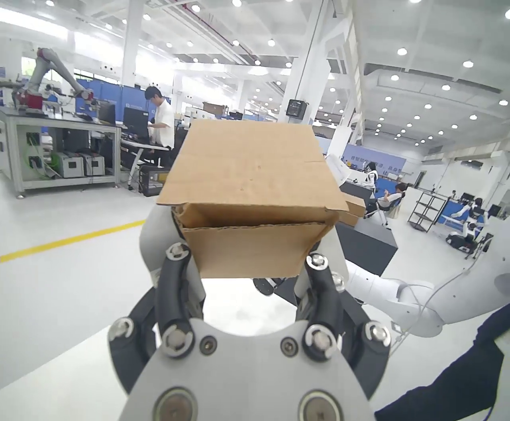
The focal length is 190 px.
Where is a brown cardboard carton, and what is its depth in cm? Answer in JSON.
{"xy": [254, 193], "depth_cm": 8.6}
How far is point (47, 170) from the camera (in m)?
2.23
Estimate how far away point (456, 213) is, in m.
4.76
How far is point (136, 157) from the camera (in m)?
2.94
